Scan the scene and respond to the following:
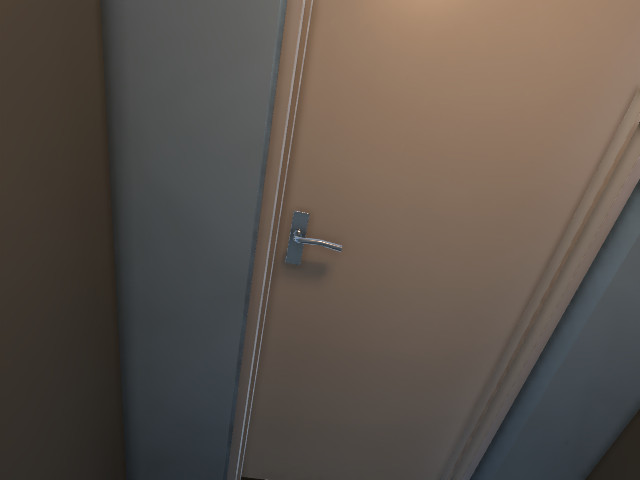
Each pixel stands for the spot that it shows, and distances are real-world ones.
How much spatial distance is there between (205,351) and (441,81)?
0.869 m

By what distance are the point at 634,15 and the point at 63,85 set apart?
1109mm

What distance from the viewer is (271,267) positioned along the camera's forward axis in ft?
2.216

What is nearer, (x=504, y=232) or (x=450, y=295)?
(x=504, y=232)

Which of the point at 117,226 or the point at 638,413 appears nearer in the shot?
the point at 117,226

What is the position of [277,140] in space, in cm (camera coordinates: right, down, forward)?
(-9.3, -21.7, 54.7)

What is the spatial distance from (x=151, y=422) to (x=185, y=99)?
33.92 inches

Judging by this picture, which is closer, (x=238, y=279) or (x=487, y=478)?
(x=238, y=279)

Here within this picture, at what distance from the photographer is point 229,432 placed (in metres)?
0.757

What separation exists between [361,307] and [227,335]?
377 mm

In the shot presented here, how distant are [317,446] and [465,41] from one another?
1.295m

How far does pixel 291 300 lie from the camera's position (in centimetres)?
74.0

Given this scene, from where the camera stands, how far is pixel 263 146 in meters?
0.508

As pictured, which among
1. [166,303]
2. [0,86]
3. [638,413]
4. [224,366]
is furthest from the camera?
[638,413]

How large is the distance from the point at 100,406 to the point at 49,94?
68.2cm

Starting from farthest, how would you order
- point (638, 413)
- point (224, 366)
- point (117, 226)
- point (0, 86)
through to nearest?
point (638, 413)
point (224, 366)
point (117, 226)
point (0, 86)

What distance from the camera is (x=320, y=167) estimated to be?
627 mm

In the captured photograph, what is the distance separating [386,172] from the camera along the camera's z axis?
631 millimetres

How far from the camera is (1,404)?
39.0 cm

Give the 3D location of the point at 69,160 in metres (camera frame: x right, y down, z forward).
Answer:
(-0.424, -0.135, 0.426)

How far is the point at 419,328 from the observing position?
773 mm

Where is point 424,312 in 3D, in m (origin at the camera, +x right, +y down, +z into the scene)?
(0.314, 0.218, 0.756)

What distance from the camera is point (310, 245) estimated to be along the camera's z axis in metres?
0.689
